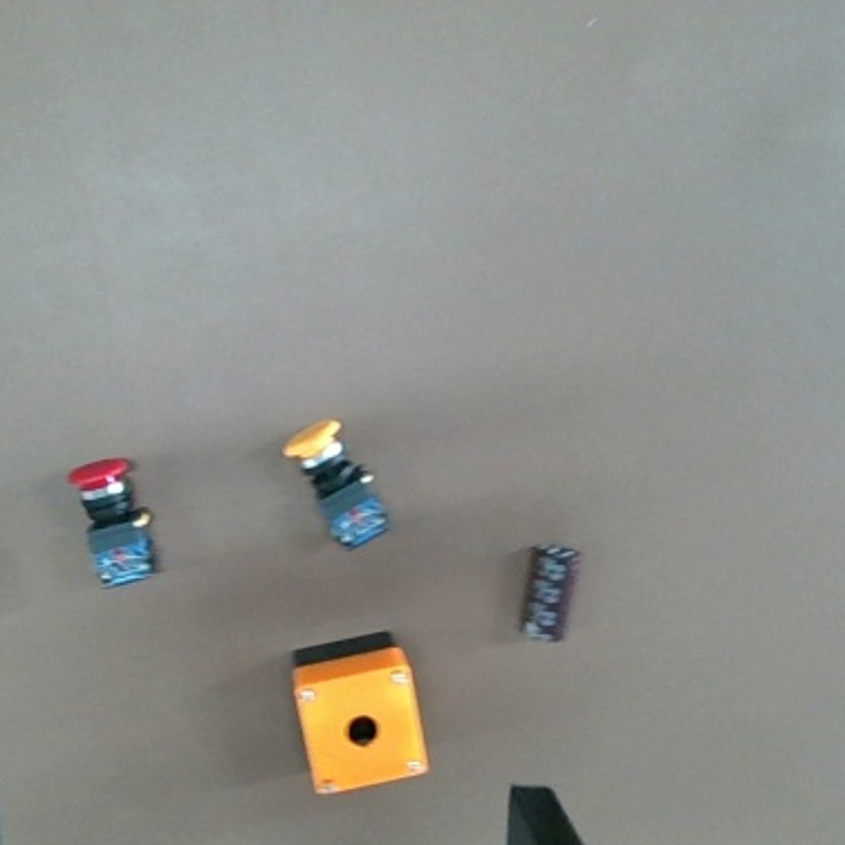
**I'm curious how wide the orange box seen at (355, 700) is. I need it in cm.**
Somewhere near 7.6 centimeters.

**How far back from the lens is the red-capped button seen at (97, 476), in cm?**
54.8 centimeters.

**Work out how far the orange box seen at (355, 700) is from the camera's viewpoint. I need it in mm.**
555 millimeters from the camera.

